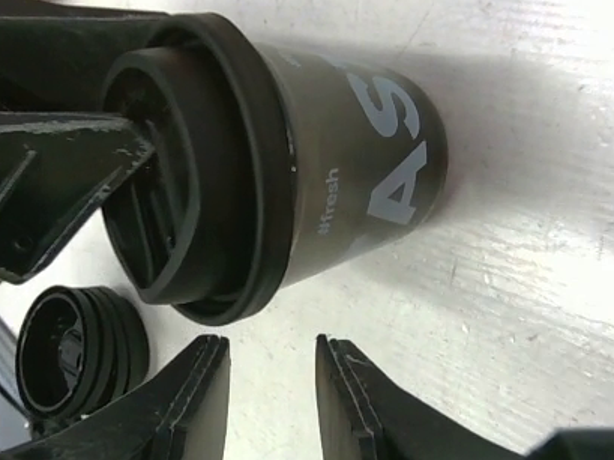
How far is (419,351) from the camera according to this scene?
237 mm

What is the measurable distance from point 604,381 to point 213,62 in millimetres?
152

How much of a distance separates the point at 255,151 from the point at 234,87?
1.6cm

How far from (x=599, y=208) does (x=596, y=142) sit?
2.0 cm

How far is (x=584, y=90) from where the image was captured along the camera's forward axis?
0.18 m

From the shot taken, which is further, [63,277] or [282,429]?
[63,277]

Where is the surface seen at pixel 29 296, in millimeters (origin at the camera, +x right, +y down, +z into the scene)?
(-288, 69, 594)

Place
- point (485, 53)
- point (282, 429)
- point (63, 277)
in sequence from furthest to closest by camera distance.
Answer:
1. point (63, 277)
2. point (282, 429)
3. point (485, 53)

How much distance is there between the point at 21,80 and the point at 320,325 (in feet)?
0.53

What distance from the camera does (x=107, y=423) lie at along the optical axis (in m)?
0.08

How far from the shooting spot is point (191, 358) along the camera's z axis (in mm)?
116

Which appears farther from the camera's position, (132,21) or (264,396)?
(264,396)

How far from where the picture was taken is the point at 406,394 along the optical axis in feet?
0.33

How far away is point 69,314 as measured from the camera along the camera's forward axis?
1.325 feet

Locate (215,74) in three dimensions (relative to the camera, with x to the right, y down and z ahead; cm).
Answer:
(-2.2, -3.8, 14.4)

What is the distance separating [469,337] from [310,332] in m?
0.09

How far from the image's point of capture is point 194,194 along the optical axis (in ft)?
0.45

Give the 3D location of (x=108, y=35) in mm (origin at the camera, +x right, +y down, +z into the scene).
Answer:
(-62, -61, 183)

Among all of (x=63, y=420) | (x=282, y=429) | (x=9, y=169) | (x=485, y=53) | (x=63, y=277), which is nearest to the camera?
(x=9, y=169)

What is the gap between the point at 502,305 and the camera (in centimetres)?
20.9

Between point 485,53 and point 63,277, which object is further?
point 63,277

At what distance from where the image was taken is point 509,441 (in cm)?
21.5

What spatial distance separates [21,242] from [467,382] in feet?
0.55
